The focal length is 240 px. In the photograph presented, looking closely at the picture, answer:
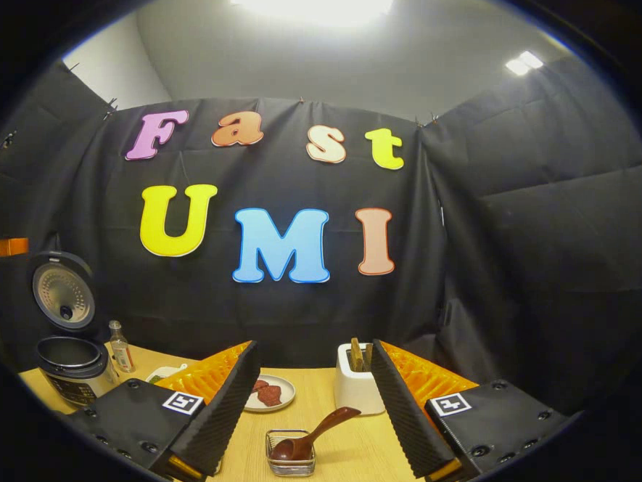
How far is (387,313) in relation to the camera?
34.25 inches

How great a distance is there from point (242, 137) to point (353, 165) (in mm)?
521

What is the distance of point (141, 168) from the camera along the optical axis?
0.73 m

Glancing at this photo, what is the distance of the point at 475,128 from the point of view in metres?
0.78

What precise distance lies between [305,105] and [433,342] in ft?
4.60

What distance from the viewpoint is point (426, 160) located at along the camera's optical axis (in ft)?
3.53

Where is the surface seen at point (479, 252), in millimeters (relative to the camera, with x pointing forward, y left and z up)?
(769, -632, -50)

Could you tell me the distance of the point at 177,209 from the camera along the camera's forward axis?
790 millimetres

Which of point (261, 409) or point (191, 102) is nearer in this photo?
point (261, 409)

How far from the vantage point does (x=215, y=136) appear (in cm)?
86.2

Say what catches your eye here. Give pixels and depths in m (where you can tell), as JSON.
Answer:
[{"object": "little dish", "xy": [160, 372], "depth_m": 0.482}, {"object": "white chopstick holder", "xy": [357, 387], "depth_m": 0.389}, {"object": "small bottle", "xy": [121, 348]}, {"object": "small wire basket", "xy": [289, 466]}, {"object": "brown wooden spoon", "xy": [313, 433]}, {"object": "rice cooker", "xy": [73, 372]}]

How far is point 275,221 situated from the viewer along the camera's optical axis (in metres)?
0.87

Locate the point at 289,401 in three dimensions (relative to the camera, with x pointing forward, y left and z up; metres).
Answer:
(0.439, 0.077, -0.443)

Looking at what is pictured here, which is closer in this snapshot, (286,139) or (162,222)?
(162,222)

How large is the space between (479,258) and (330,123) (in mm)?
978

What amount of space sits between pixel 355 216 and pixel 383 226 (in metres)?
0.13

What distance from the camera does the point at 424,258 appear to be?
92.4cm

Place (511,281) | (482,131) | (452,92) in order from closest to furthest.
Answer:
1. (511,281)
2. (482,131)
3. (452,92)
